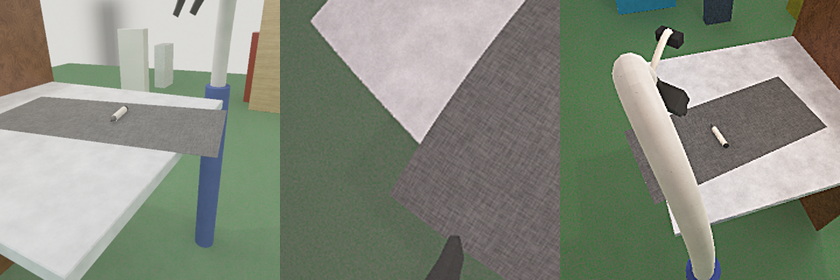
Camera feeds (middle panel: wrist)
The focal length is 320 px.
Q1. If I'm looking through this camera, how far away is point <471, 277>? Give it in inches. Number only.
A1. 44.9

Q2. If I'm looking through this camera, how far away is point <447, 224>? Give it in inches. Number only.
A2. 16.7

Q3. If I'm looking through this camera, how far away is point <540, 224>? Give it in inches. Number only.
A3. 15.0

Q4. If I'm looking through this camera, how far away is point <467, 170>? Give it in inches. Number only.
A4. 16.7

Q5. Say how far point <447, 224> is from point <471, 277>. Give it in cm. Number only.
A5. 83.6

